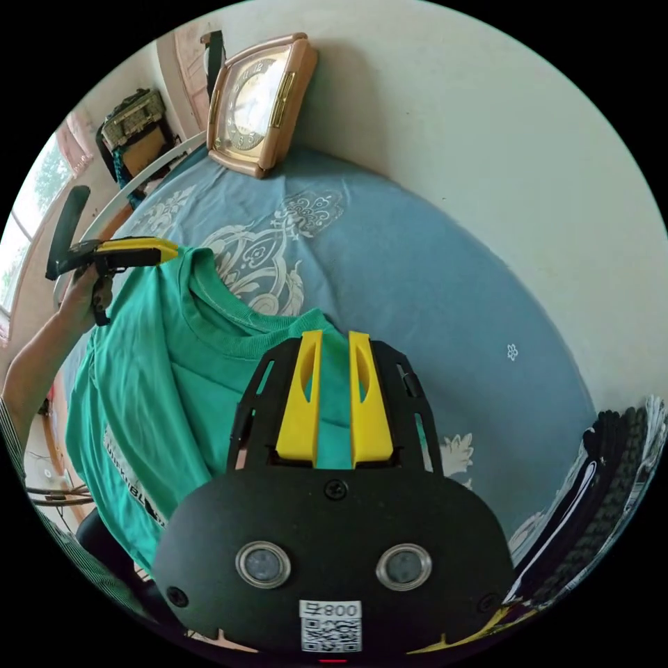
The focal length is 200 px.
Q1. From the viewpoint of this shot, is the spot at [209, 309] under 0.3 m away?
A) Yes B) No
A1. A) Yes

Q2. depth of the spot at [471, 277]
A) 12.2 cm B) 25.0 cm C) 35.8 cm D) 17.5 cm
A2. B) 25.0 cm

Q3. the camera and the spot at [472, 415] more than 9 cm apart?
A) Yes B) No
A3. A) Yes

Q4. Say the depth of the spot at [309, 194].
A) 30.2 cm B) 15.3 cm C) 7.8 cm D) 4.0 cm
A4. A) 30.2 cm

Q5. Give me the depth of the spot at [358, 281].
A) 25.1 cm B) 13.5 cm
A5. A) 25.1 cm

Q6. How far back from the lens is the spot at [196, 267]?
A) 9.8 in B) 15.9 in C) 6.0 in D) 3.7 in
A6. A) 9.8 in

